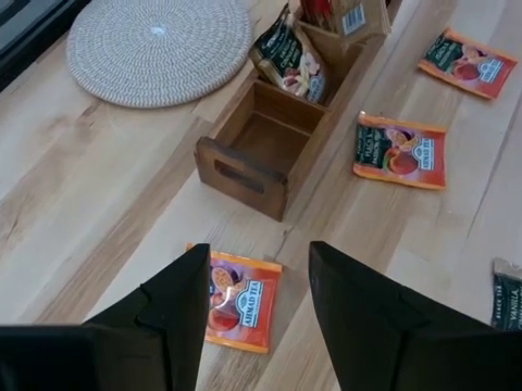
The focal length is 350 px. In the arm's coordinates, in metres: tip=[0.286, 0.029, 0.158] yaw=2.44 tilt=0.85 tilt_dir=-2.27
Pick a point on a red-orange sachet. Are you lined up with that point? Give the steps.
Red-orange sachet: at (240, 307)
Spot straight below the gripper: (245, 334)
Offset right in the picture ≈ -0.003 m
Offset up in the picture ≈ 0.018 m
Picture right, in the arm's axes = (cos(yaw), sin(yaw)) = (cos(2.44), sin(2.44)) = (-0.764, 0.645)
Picture up, in the arm's axes = (-sin(yaw), cos(yaw)) = (-0.645, -0.764)
Move = offset right × picture right + offset up × picture up = -0.003 × (-0.764, 0.645) + 0.018 × (-0.645, -0.764) = (-0.009, -0.016) m
Target = tip + move = (0.286, 0.029) + (-0.009, -0.016) = (0.277, 0.013) m
Distance to move = √((-0.009)² + (-0.016)²) = 0.018 m
Lined up (within 0.02 m)? 0.018 < 0.02, so yes
